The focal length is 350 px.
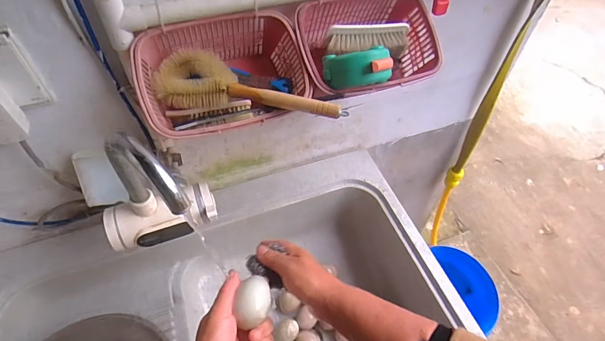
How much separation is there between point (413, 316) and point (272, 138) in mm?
438

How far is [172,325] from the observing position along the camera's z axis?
2.174ft

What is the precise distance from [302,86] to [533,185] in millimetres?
1929

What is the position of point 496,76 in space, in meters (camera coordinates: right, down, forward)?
(0.439, -0.212, 0.795)

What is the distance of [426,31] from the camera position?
21.42 inches

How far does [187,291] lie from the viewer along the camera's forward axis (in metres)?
0.727

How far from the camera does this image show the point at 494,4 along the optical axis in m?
0.667

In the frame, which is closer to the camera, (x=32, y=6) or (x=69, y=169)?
(x=32, y=6)

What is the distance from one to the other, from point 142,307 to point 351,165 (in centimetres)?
52.1

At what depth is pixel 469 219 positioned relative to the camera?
1756 millimetres

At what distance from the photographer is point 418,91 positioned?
0.779 m

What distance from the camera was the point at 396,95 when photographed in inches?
30.21

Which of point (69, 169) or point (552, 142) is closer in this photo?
point (69, 169)

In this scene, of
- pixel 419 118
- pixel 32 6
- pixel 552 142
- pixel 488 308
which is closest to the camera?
pixel 32 6

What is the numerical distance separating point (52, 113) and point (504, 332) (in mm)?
1582

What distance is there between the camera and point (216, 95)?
458 millimetres

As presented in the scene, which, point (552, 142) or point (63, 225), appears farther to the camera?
point (552, 142)

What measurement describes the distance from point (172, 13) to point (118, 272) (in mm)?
520

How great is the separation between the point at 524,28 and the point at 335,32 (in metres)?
0.444

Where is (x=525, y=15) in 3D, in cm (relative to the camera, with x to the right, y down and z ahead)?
(43.9, -30.5, 69.2)

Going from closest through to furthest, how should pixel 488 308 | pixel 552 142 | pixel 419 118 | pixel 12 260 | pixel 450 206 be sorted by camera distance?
pixel 12 260 < pixel 419 118 < pixel 488 308 < pixel 450 206 < pixel 552 142

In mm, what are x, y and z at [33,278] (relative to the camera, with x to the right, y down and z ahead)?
(-494, 198, 647)

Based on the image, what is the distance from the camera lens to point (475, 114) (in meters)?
0.902
